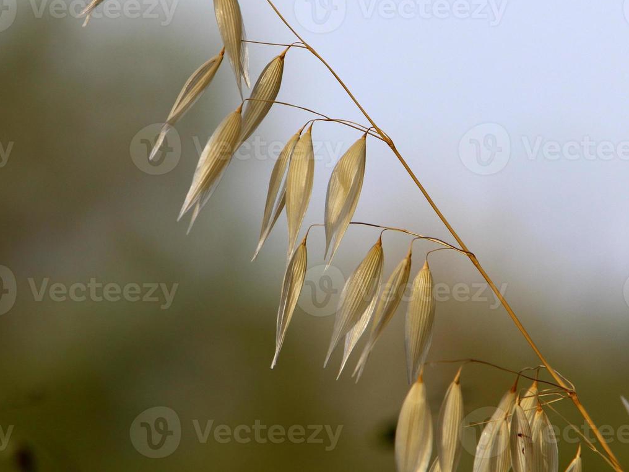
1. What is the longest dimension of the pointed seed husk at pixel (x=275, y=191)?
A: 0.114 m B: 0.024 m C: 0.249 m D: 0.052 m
B: 0.024 m
